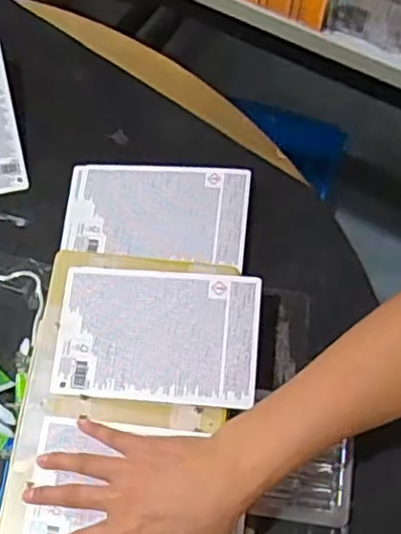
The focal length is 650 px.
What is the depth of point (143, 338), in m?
0.55
